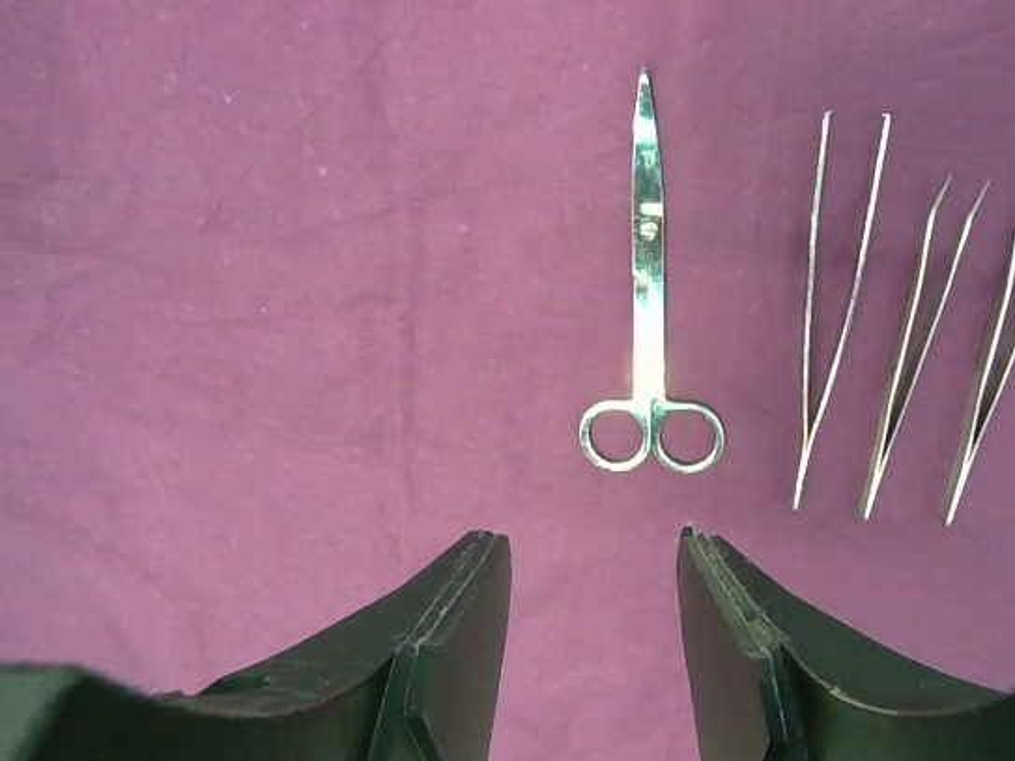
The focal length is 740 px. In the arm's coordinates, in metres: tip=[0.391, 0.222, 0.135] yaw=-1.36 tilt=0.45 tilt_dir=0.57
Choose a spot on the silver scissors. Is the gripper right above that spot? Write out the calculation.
Silver scissors: at (649, 406)
Where the gripper would land: (644, 352)
Error right in the image ≈ 0.003 m
Error up in the image ≈ -0.021 m
Image right, in the arm's axes = (cos(yaw), sin(yaw)) = (cos(-1.36), sin(-1.36)) = (0.209, -0.978)
Image up, in the arm's axes = (-sin(yaw), cos(yaw)) = (0.978, 0.209)
Move = error right × image right + error up × image up = 0.003 × (0.209, -0.978) + (-0.021) × (0.978, 0.209) = (-0.020, -0.007) m
Goal = tip + move = (0.391, 0.222) + (-0.020, -0.007) = (0.371, 0.215) m
Length of the move = √((-0.020)² + (-0.007)²) = 0.021 m
Lined up (within 0.02 m)? 0.021 ≥ 0.02, so no
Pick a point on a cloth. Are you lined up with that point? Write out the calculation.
Cloth: at (318, 279)
Where the gripper would land: (644, 352)
Error right in the image ≈ -0.118 m
Error up in the image ≈ 0.021 m
Image right, in the arm's axes = (cos(yaw), sin(yaw)) = (cos(-1.36), sin(-1.36)) = (0.209, -0.978)
Image up, in the arm's axes = (-sin(yaw), cos(yaw)) = (0.978, 0.209)
Move = error right × image right + error up × image up = -0.118 × (0.209, -0.978) + 0.021 × (0.978, 0.209) = (-0.004, 0.120) m
Goal = tip + move = (0.391, 0.222) + (-0.004, 0.120) = (0.387, 0.342) m
Length of the move = √((-0.004)² + 0.120²) = 0.120 m
Lined up (within 0.02 m)? 0.120 ≥ 0.02, so no
